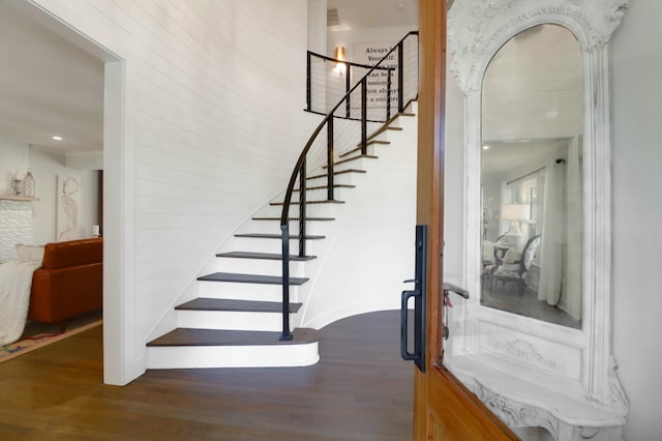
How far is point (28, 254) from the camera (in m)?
3.180
